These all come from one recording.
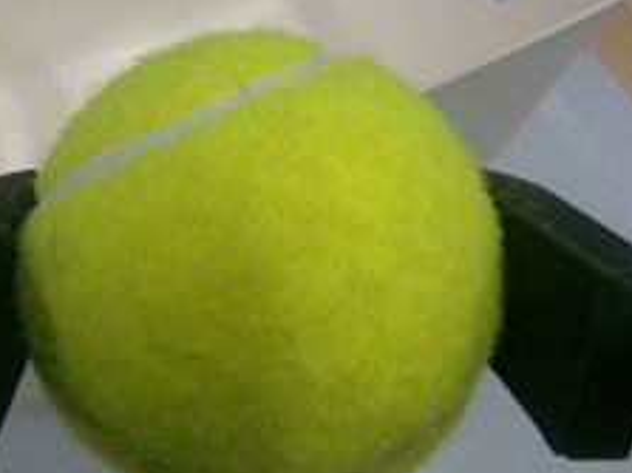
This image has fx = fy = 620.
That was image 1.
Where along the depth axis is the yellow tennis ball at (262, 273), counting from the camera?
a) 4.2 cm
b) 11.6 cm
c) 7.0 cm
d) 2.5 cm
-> c
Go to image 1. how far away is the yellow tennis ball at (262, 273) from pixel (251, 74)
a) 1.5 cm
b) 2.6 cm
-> b
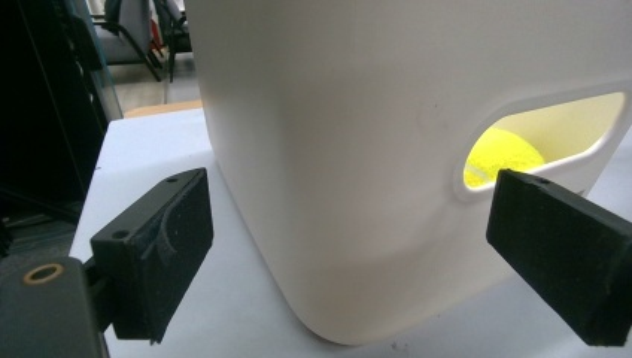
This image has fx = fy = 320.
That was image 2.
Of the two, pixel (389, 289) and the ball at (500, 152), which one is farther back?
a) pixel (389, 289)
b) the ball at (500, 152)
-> b
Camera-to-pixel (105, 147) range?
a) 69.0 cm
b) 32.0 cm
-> b
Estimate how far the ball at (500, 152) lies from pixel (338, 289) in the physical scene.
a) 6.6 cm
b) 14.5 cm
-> b
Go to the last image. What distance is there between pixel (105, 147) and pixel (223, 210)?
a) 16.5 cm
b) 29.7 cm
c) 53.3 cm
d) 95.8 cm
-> a
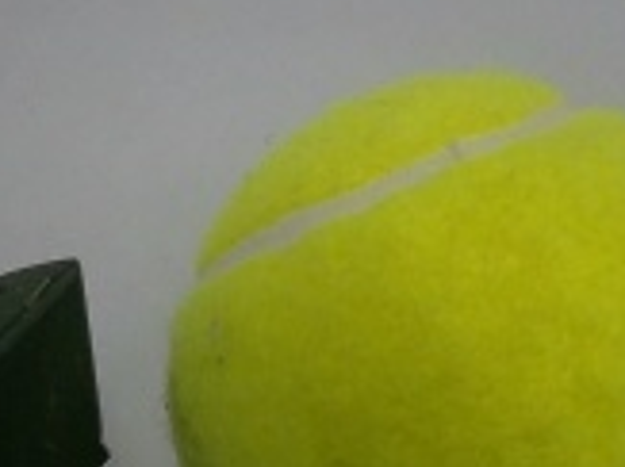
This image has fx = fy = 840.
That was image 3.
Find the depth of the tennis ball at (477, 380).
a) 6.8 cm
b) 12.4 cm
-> a
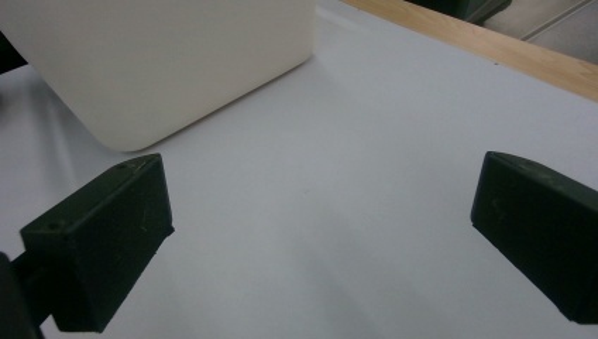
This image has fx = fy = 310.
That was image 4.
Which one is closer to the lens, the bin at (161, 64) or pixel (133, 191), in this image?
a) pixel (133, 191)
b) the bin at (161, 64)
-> a
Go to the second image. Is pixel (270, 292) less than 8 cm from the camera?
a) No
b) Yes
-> a
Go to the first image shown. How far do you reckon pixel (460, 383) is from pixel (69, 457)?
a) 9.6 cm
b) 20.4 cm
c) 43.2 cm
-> b
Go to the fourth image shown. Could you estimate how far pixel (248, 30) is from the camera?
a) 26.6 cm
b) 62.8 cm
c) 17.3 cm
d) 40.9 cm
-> a
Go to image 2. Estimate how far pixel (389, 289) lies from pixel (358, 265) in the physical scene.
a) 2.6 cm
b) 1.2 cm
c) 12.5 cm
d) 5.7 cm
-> a
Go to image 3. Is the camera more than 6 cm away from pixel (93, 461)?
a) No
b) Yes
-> b
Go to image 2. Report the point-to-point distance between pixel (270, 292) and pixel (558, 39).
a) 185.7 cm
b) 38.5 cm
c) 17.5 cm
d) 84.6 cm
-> c
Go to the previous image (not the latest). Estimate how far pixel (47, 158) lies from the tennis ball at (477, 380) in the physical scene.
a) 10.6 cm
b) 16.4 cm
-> a
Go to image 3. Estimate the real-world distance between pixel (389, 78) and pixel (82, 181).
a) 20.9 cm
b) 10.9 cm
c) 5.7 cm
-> c
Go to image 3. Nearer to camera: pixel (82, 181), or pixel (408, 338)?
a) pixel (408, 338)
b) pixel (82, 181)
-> a
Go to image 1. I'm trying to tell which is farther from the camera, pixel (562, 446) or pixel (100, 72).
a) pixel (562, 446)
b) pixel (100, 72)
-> b
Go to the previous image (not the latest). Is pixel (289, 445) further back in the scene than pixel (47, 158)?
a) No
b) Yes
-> a
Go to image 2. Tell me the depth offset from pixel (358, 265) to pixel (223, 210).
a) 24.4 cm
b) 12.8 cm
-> b
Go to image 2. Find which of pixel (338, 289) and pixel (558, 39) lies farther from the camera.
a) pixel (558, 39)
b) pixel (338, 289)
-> b
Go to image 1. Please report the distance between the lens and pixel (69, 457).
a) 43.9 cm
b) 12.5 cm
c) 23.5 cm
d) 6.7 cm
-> c
